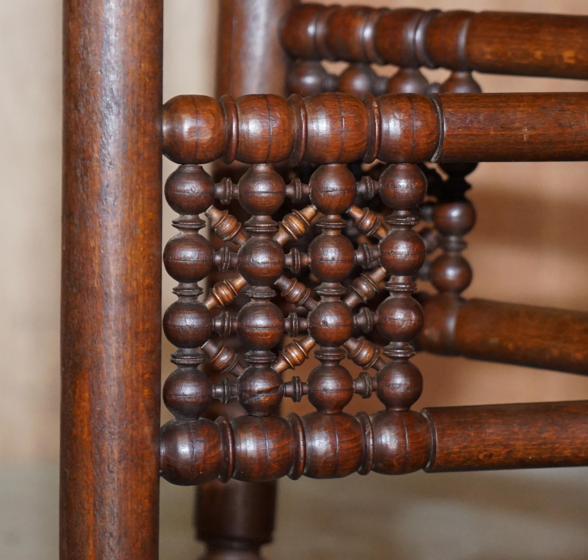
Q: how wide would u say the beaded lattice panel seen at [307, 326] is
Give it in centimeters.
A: 7.9
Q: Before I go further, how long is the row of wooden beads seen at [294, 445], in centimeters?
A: 8.5
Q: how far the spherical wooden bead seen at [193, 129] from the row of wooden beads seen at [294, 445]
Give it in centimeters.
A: 10.4
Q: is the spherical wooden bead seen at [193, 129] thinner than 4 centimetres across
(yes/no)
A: yes
